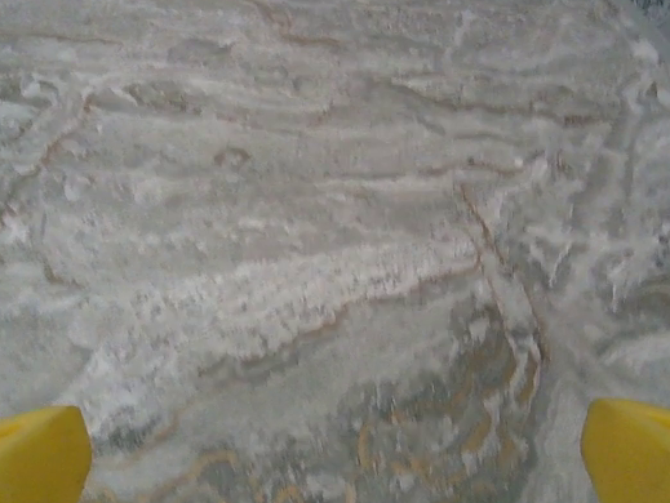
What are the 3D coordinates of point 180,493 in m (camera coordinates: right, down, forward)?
(-0.043, 0.068, 0.141)

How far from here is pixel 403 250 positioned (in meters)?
0.191

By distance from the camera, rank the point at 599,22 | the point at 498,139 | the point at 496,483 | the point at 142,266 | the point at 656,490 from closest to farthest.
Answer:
the point at 656,490 → the point at 496,483 → the point at 142,266 → the point at 498,139 → the point at 599,22

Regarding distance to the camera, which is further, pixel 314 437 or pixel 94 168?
pixel 94 168

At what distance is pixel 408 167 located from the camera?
21.5cm

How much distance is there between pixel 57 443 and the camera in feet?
0.279

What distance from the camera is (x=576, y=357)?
17.1cm

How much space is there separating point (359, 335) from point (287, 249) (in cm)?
4.3

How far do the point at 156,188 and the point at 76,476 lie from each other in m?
0.130

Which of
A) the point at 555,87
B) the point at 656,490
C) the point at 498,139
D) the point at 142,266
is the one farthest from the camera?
the point at 555,87

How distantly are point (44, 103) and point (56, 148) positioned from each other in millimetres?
31

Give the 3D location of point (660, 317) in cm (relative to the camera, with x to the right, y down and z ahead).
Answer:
(11.7, 2.4, 18.1)

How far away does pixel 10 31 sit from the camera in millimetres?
252

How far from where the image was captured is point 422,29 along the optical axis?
0.896 ft

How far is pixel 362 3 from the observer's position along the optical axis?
284mm

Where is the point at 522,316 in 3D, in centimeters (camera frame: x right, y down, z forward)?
(6.6, 2.3, 17.8)

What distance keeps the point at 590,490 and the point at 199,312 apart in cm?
13.2

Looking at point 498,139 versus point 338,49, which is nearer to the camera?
point 498,139

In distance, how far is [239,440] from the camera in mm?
150

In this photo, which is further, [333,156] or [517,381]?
[333,156]

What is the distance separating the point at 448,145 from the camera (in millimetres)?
224

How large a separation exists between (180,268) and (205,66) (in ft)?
0.384
